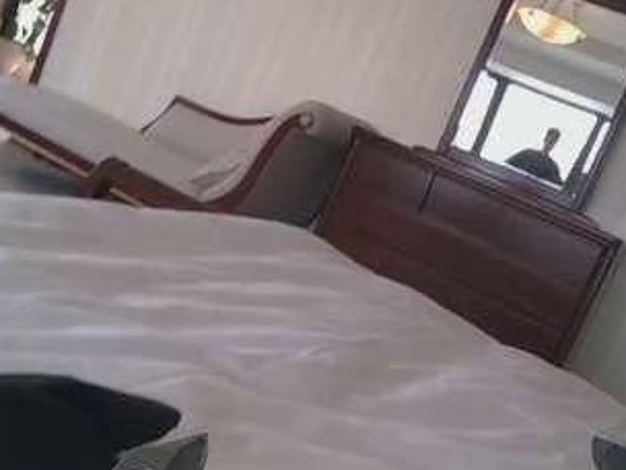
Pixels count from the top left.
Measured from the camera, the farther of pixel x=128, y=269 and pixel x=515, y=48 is pixel x=515, y=48.
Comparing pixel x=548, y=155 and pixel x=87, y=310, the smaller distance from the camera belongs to pixel x=87, y=310.
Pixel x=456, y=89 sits 3.7 m from the camera.
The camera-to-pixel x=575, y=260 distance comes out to 3.0 m.
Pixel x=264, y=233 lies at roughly 1.6 m from the camera.
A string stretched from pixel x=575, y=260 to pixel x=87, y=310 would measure 2.4 m.
